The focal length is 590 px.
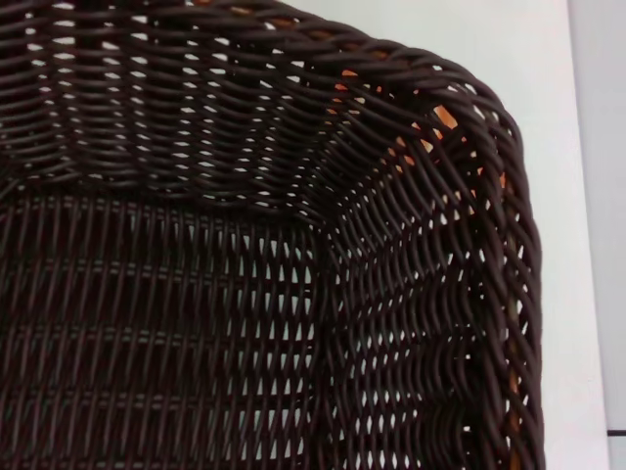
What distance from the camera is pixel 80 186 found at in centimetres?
29.7

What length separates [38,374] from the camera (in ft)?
0.892

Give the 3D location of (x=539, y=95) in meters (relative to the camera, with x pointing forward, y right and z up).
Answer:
(0.473, 0.174, 0.112)

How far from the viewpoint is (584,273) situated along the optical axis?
1.444 ft

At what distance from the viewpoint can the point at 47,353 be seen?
0.903 ft

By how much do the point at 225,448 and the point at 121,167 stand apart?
0.474 feet

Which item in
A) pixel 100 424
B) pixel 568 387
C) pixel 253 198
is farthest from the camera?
pixel 568 387

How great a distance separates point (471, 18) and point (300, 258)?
0.858 feet

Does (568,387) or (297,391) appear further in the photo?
(568,387)

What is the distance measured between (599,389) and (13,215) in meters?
0.382

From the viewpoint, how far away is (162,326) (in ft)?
0.966

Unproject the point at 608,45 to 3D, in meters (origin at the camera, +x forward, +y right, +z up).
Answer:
(0.473, 0.229, 0.151)

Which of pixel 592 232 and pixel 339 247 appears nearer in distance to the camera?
pixel 339 247

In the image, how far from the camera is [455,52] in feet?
1.478

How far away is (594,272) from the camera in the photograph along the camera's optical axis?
1.449 ft

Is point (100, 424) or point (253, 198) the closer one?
point (100, 424)

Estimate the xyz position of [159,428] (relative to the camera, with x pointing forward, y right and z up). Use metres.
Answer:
(0.280, -0.075, -0.090)

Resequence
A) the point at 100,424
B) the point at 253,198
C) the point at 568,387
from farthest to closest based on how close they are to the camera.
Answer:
the point at 568,387, the point at 253,198, the point at 100,424

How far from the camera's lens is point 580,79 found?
488 mm

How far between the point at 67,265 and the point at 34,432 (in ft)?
0.252

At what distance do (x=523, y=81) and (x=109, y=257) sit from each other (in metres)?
0.343

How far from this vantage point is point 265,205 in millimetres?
321

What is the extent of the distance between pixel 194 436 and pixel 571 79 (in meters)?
0.405
